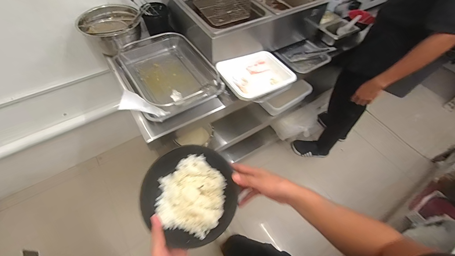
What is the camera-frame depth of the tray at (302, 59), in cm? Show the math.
Edges: (272, 52), (334, 48)
Physical span across the view ≈ 27.4 cm
Apparent span = √((334 − 272)² + (52 − 48)²) = 62 px
Focal length ≈ 210 px
Depth = focal length × physical span / apparent span = 210 × 27.4 / 62 = 92.8 cm
